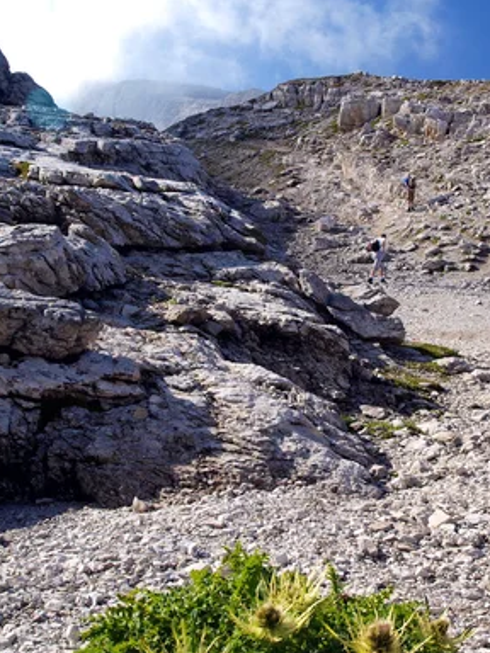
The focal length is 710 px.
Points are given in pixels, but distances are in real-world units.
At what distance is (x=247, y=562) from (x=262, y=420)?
846cm

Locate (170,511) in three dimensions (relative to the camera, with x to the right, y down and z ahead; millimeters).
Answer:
(-1177, 2960, 11552)

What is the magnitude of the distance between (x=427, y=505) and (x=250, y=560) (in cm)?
658

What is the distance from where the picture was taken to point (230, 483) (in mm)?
12750

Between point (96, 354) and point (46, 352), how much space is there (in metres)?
1.04

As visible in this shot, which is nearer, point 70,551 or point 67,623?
point 67,623

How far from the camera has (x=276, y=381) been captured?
54.0 ft

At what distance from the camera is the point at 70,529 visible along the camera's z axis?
10.9 meters

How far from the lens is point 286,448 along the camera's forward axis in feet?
44.8

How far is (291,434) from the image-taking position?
46.2 ft

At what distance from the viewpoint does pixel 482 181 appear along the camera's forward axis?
53419 millimetres

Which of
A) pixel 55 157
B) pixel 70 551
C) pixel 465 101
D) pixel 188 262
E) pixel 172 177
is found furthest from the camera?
pixel 465 101

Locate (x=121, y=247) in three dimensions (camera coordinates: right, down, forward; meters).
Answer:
(-4.65, -3.00, 27.26)

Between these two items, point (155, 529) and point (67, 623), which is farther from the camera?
point (155, 529)

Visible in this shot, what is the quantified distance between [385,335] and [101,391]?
543 inches

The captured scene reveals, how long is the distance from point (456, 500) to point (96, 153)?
40276 mm

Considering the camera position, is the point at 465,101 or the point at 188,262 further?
the point at 465,101

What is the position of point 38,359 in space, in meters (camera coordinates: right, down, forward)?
(-4.18, 0.67, 14.75)

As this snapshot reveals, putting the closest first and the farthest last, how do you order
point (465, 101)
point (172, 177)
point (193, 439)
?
point (193, 439), point (172, 177), point (465, 101)

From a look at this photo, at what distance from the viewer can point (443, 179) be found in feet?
185

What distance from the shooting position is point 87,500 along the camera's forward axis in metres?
12.6

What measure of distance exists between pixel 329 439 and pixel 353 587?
20.3 ft

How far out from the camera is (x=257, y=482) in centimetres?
1280
